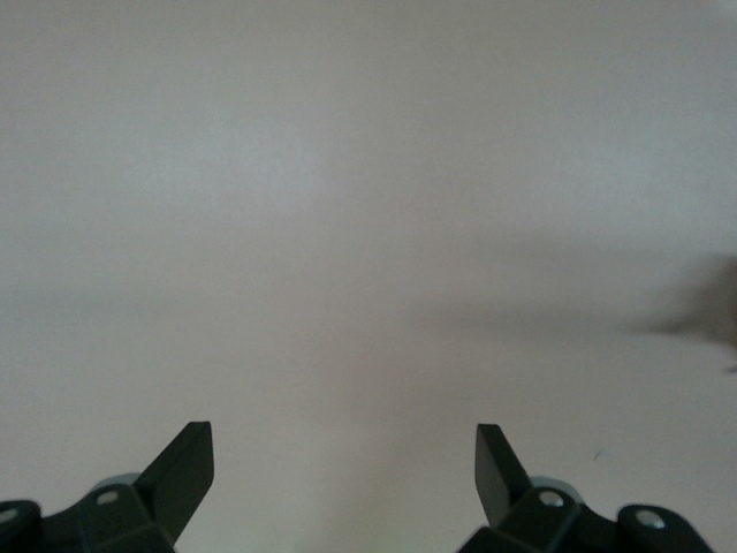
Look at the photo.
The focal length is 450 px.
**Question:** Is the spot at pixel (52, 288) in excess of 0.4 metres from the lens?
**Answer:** Yes.

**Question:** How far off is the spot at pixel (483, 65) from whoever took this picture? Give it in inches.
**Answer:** 21.1 inches.

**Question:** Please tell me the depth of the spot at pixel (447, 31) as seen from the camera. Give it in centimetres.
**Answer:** 53.1 centimetres.

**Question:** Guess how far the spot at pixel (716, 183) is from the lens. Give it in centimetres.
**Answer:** 55.0 centimetres.

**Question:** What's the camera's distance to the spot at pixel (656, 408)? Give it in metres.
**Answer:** 0.606 metres.

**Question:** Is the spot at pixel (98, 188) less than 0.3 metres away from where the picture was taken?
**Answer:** No.

